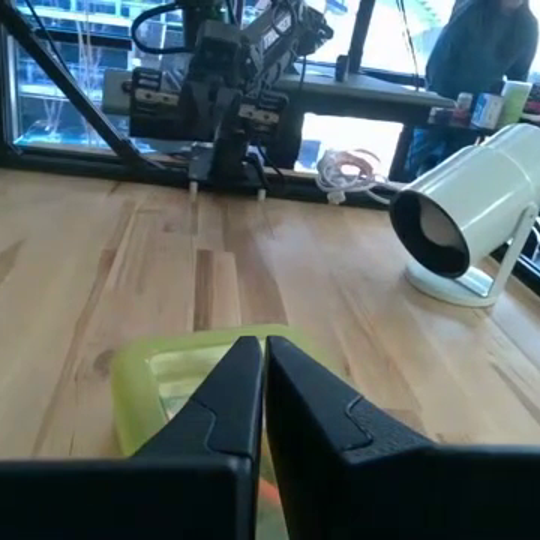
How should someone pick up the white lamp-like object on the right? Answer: Hold it steadily by its stand
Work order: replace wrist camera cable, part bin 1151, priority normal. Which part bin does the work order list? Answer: The work order lists part bin 1151.
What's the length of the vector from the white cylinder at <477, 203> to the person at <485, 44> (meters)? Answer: 2.14 m
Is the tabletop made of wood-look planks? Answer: Yes, the tabletop has a wood-plank look.
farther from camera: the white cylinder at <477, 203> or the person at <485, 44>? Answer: The person
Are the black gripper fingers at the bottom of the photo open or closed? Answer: Closed, or nearly so
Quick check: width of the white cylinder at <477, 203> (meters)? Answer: 0.12 m
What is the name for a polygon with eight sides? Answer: An octagon
